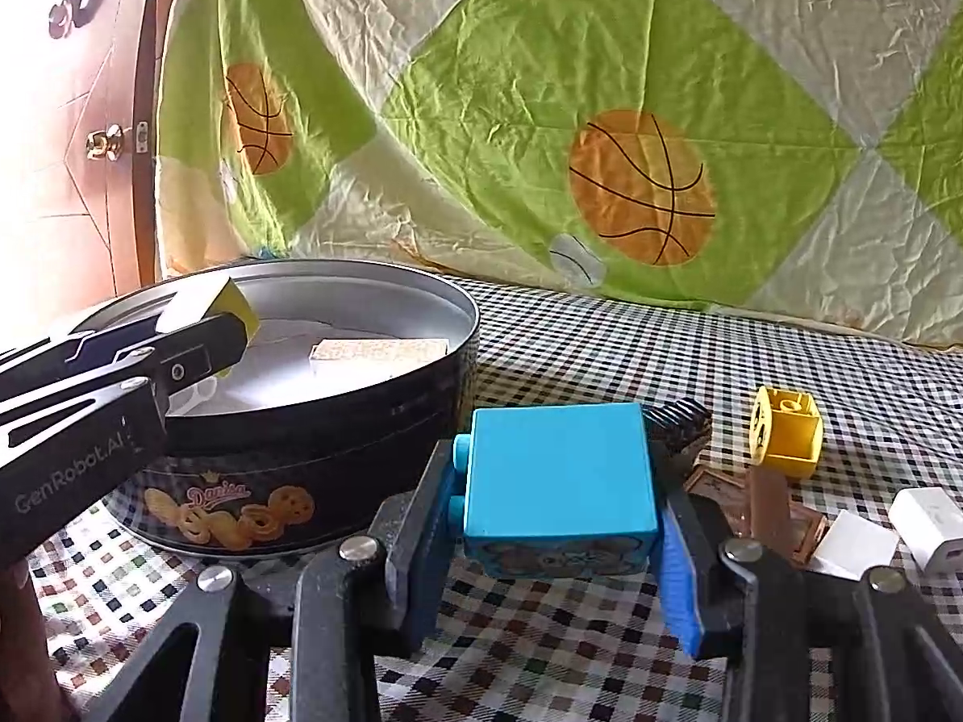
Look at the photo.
### If a hand at the photo's centre retreats from the white charger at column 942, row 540, does it go right or left?
left

### Numbering them 1 and 2 from the left in this photo, which gets number 1, the white charger or the yellow block at column 785, row 431?
the yellow block

### From the camera's view, is it untrue that the yellow block at column 785, row 431 is not to the left of the blue toy brick at column 561, row 482?
no

### If the robot collected items in top-down order as shown in the photo, which of the white charger or the yellow block at column 785, row 431 would be collected earlier?
the yellow block

